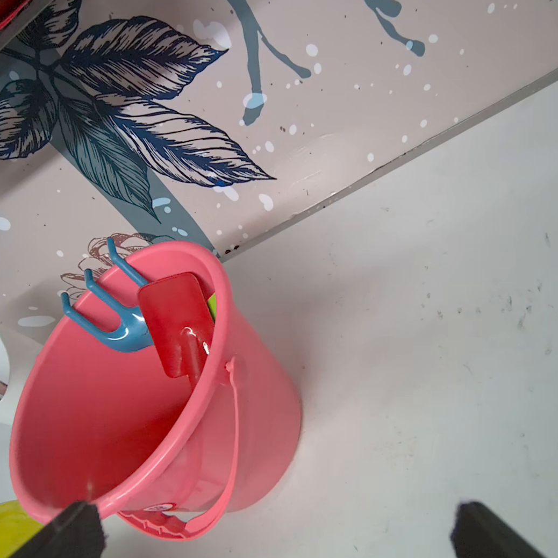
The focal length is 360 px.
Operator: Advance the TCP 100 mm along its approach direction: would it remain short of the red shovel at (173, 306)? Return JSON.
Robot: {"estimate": true}
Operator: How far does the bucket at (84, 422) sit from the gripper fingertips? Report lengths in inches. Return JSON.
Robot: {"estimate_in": 12.2}
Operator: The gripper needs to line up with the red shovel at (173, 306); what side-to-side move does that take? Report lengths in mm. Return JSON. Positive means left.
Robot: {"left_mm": 100}
